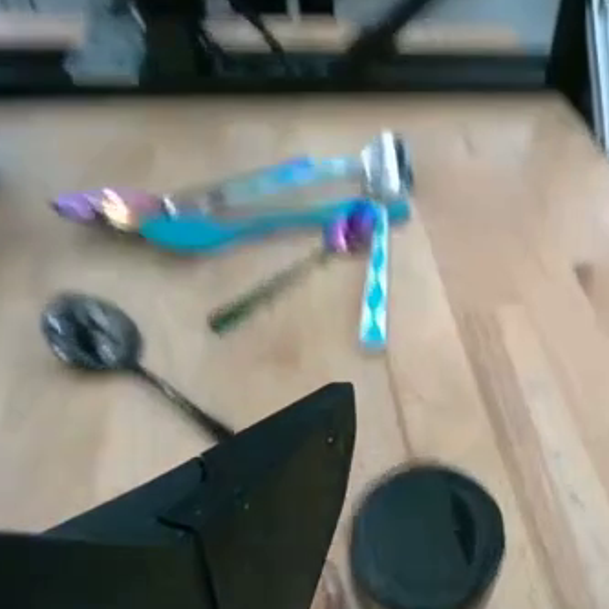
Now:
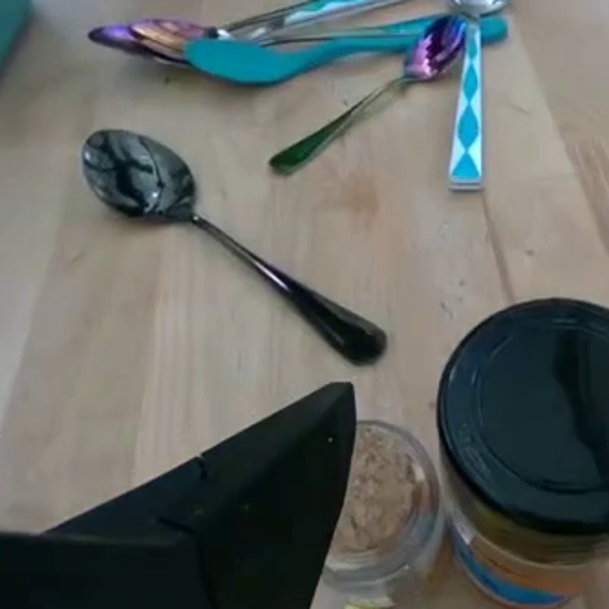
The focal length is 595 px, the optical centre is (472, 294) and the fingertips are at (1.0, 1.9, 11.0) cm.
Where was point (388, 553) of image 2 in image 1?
out of view
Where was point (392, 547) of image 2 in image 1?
out of view
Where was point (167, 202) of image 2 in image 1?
[119, 358]
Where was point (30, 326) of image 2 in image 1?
out of view
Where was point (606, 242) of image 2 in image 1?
[481, 392]
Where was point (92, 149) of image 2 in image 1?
[58, 315]
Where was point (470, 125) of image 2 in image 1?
[377, 294]
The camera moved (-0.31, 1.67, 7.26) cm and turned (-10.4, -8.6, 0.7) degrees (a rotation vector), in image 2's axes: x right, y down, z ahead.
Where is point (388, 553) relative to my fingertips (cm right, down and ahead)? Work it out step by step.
In image 1: out of view, so can't triangulate
Estimated depth ~ 13.5 cm
Right of the camera = (x - centre x) * depth / focal length = (388 - 472) * 13.5 / 595 = -1.9 cm
Down from the camera = (y - centre y) * depth / focal length = (553 - 294) * 13.5 / 595 = 5.9 cm
From the fingertips = (right, down, depth) - fingertips = (-1.9, 5.9, 13.5) - (1.0, 1.9, 11.0) = (-2.9, 4.0, 2.5) cm
Between the fingers? no
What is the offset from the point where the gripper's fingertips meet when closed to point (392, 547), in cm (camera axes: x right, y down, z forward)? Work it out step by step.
In image 1: out of view, so can't triangulate
Estimated depth ~ 13.5 cm
Right of the camera = (x - centre x) * depth / focal length = (392 - 472) * 13.5 / 595 = -1.8 cm
Down from the camera = (y - centre y) * depth / focal length = (547 - 294) * 13.5 / 595 = 5.7 cm
From the fingertips = (right, down, depth) - fingertips = (-1.8, 5.7, 13.5) - (1.0, 1.9, 11.0) = (-2.8, 3.8, 2.5) cm
Between the fingers? no
